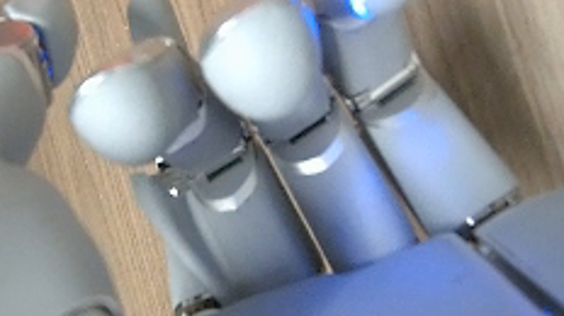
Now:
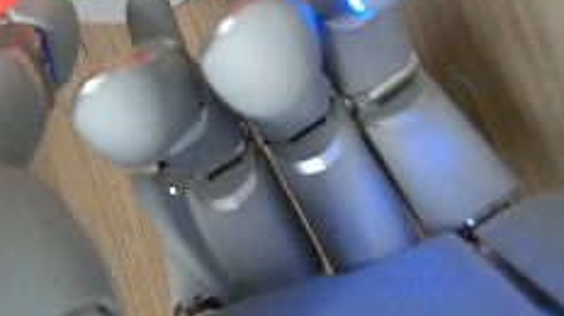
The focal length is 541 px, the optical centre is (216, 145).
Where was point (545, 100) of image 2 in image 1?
out of view
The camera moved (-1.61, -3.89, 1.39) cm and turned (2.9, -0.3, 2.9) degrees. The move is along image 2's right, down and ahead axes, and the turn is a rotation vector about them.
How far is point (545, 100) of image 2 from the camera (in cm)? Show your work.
In image 1: out of view, so can't triangulate
Depth ≈ 15.5 cm
